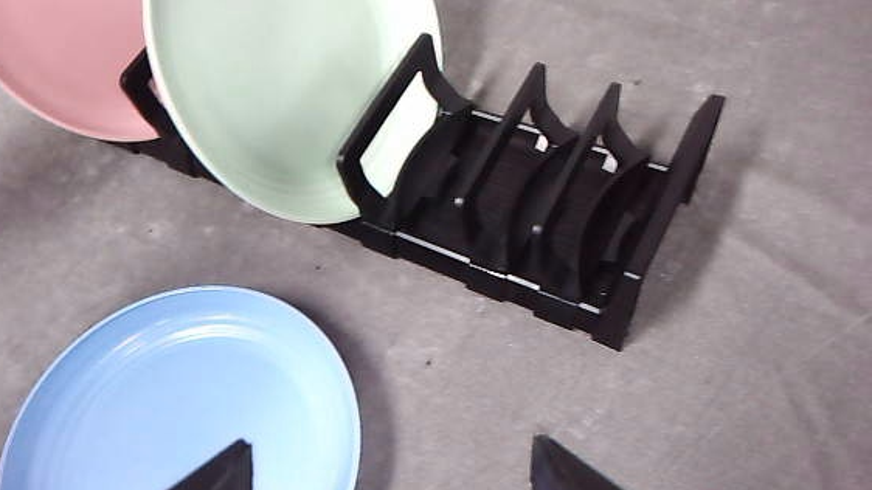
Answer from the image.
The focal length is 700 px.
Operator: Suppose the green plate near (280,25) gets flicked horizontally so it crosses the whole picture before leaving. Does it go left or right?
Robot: Right
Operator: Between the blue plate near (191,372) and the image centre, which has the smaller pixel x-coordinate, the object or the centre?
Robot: The object
